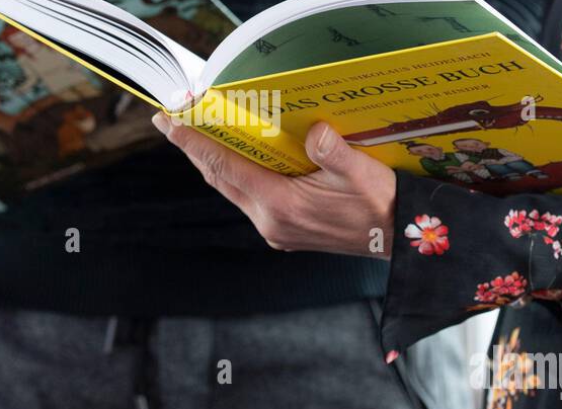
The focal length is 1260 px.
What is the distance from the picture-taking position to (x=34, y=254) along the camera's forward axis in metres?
1.06

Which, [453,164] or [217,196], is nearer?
[453,164]

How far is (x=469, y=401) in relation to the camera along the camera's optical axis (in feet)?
3.87

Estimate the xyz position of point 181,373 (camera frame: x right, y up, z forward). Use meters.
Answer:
(-0.08, -0.13, 1.01)

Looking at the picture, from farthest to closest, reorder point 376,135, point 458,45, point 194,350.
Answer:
point 194,350, point 376,135, point 458,45

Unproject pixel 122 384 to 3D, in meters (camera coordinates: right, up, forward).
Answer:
(-0.13, -0.15, 1.02)

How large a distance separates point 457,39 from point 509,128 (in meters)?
0.09

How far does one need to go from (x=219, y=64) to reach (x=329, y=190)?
0.12m

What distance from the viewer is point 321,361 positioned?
103 centimetres

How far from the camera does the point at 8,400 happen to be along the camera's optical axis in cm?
105

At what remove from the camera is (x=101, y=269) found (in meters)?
1.04

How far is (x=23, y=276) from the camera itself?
106 centimetres

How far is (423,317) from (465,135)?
0.11 meters

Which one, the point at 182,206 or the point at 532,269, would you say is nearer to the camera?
the point at 532,269

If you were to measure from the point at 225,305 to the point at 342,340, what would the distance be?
0.33ft

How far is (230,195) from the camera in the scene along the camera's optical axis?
787 millimetres

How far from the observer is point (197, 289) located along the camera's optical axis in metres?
1.02

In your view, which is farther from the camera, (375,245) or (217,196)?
(217,196)

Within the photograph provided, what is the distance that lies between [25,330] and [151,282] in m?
0.12

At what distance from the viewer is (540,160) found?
0.73 m

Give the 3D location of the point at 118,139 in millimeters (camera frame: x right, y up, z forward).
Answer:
(-135, 54, 1045)

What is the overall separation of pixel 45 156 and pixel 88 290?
0.12 meters

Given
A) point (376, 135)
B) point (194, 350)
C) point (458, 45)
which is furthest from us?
point (194, 350)
